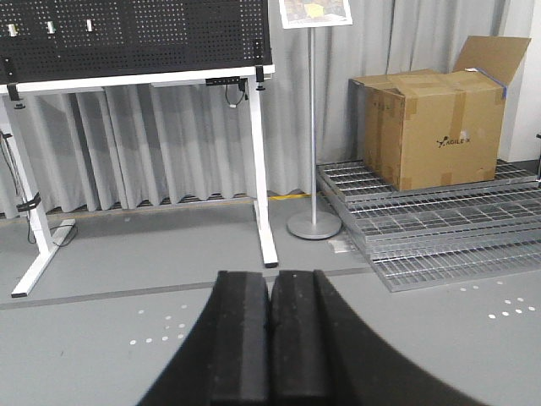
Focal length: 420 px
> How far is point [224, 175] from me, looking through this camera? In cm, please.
That's 241.8 cm.
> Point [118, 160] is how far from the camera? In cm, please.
It's 229.0 cm away.
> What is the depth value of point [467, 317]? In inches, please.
Depth: 57.1 in.
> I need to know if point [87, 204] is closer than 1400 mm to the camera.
No
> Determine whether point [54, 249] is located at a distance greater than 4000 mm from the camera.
No
